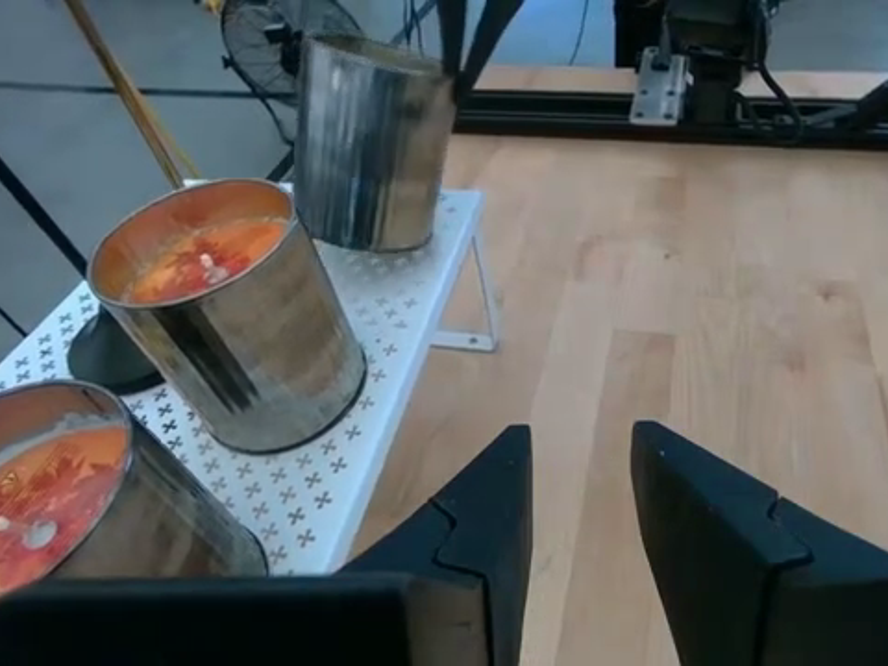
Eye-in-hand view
Can you estimate how wide the metal cup at (x=378, y=104) actually is?
[A] 148 millimetres
[B] 311 millimetres
[C] 70 millimetres
[D] 654 millimetres
Answer: [C] 70 millimetres
How distant is the metal cup at (x=378, y=104) from the round candle jar at (x=271, y=367)?
[A] 125 millimetres
[B] 223 millimetres
Answer: [A] 125 millimetres
Can I get the width of the round candle jar at (x=271, y=367)?
[A] 265 millimetres
[B] 111 millimetres
[C] 72 millimetres
[D] 172 millimetres
Answer: [C] 72 millimetres
As seen in the photo, which lies farther from the camera: the round candle jar at (x=271, y=367) or the metal cup at (x=378, y=104)?
[A] the metal cup
[B] the round candle jar
Answer: [A] the metal cup
real length of the round candle jar at (x=271, y=367)?
[A] 382 millimetres
[B] 207 millimetres
[C] 705 millimetres
[D] 112 millimetres
Answer: [D] 112 millimetres
